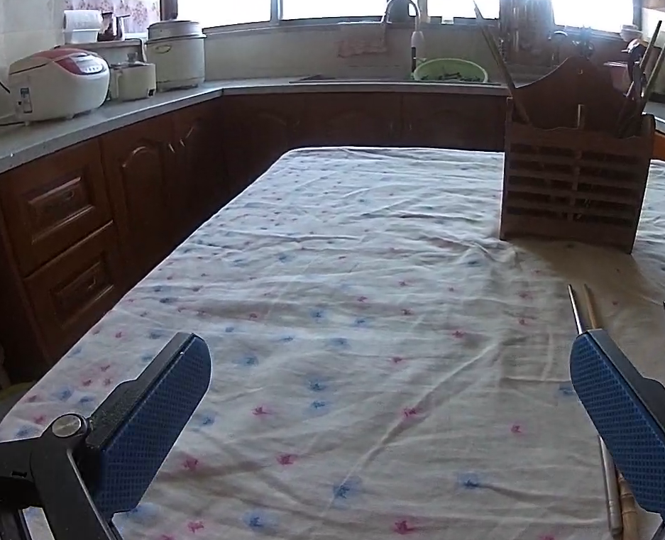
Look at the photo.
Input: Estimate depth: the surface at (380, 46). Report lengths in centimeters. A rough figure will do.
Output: Around 186cm.
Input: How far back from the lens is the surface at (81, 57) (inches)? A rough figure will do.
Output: Around 41in.
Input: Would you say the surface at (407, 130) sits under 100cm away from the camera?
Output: No.
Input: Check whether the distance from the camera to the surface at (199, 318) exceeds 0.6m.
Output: No.
